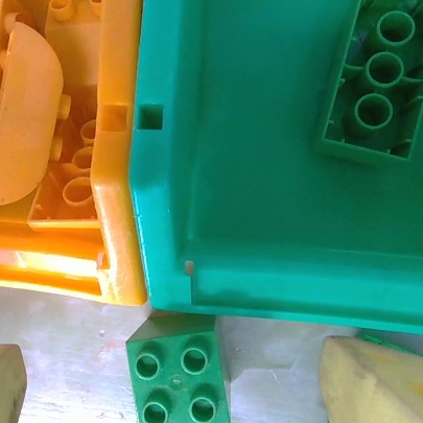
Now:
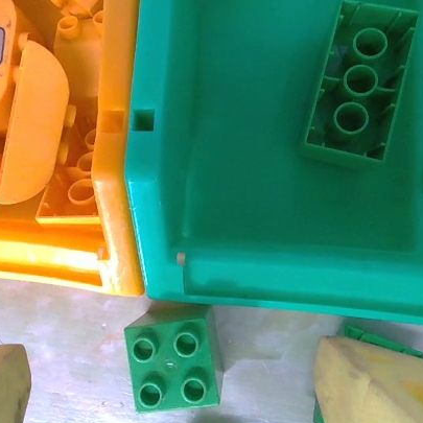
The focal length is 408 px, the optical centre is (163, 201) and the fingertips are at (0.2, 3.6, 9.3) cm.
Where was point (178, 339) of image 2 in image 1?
[185, 355]
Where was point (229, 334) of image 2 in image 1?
[236, 341]
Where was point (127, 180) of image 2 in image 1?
[132, 184]
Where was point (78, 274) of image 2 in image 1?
[75, 281]
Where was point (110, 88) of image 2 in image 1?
[111, 79]
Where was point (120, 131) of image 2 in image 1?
[123, 129]
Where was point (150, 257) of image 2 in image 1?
[155, 267]
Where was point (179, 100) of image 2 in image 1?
[187, 92]
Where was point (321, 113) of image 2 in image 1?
[339, 105]
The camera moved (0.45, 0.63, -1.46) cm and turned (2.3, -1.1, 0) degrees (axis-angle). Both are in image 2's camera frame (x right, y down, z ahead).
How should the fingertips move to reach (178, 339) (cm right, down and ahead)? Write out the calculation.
In image 1: (185, 355)
Lens distortion: small
Without the rotation = (185, 355) rotated by (-2.3, 1.1, 0) degrees = (193, 374)
Shift in y = 374 - 339 = 35 px
Pixels from centre = 374 - 201 = 173 px
Depth = (focal length * move down - pixels from centre * move ahead) / shift = (408 * 0.63 - 173 * (-1.46)) / 35 = (257.04 - (-252.58)) / 35 = 509.62 / 35 = 14.6 cm
Right of the camera = (x - centre x) * depth / focal length = (178 - 163) * 14.6 / 408 = 0.5 cm
Down from the camera = (y - centre y) * depth / focal length = (339 - 201) * 14.6 / 408 = 4.9 cm
From the fingertips = (right, down, depth) - fingertips = (0.5, 4.9, 14.6) - (0.2, 3.6, 9.3) = (0.3, 1.3, 5.3) cm
If I closed now, would that point be between the fingertips? no
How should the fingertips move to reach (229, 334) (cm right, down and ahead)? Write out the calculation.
In image 1: (236, 341)
Lens distortion: small
Without the rotation = (236, 341) rotated by (-2.3, 1.1, 0) degrees = (245, 360)
Shift in y = 360 - 334 = 26 px
Pixels from centre = 360 - 201 = 159 px
Depth = (focal length * move down - pixels from centre * move ahead) / shift = (408 * 0.63 - 159 * (-1.46)) / 26 = (257.04 - (-232.14)) / 26 = 489.18 / 26 = 18.8 cm
Right of the camera = (x - centre x) * depth / focal length = (229 - 163) * 18.8 / 408 = 3.0 cm
Down from the camera = (y - centre y) * depth / focal length = (334 - 201) * 18.8 / 408 = 6.1 cm
From the fingertips = (right, down, depth) - fingertips = (3.0, 6.1, 18.8) - (0.2, 3.6, 9.3) = (2.8, 2.5, 9.5) cm
If I closed now, would that point be between the fingertips? no
